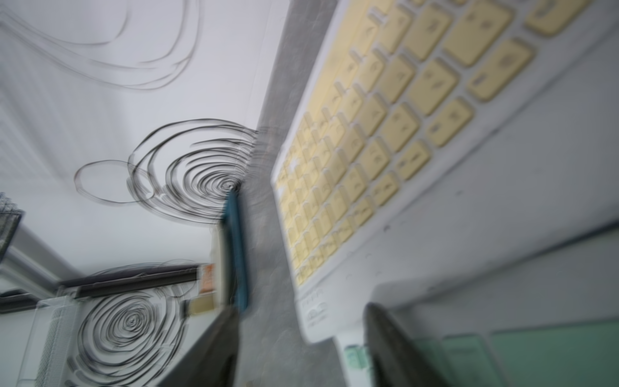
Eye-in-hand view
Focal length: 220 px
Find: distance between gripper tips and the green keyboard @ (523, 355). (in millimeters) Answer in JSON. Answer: {"value_mm": 70}
